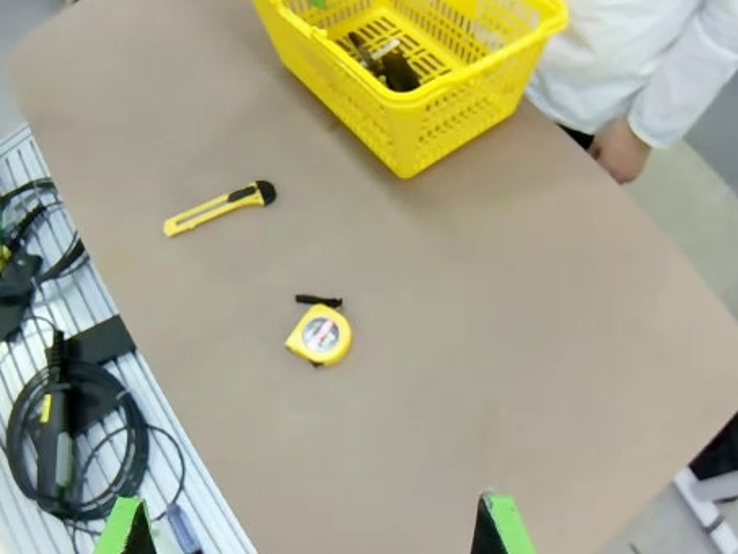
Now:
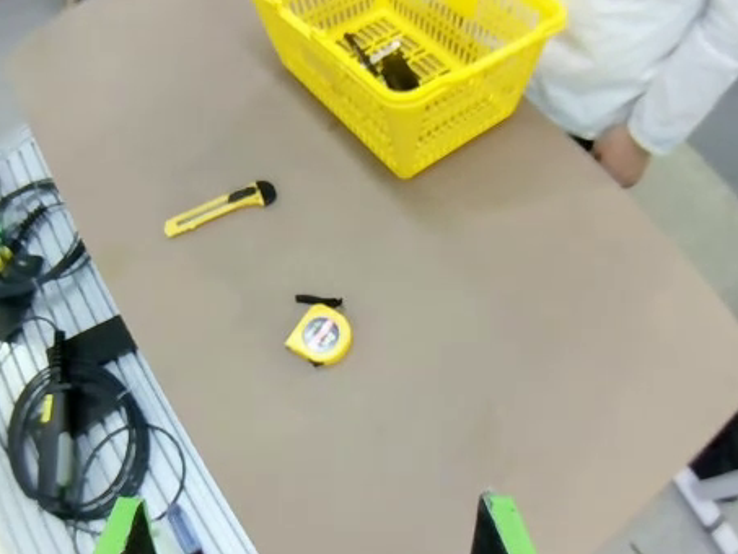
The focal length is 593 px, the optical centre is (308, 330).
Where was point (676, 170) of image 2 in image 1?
[675, 169]
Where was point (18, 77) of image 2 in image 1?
[17, 76]
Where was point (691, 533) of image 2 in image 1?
[690, 533]
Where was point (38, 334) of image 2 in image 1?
[37, 334]
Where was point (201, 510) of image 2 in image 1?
[200, 510]
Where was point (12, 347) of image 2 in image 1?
[10, 347]
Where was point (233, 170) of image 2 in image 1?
[232, 170]
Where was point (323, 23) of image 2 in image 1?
[323, 22]
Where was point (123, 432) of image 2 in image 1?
[122, 432]
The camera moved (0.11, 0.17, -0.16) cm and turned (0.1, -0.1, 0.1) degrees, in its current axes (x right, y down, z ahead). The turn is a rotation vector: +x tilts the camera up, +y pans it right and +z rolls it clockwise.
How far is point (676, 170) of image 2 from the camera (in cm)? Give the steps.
Match in image 1: (675, 169)
Lens distortion: too large to triangulate
Depth ≈ 168.7 cm
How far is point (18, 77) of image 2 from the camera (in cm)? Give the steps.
Match in image 1: (17, 76)
Lens distortion: too large to triangulate
Depth ≈ 89.2 cm
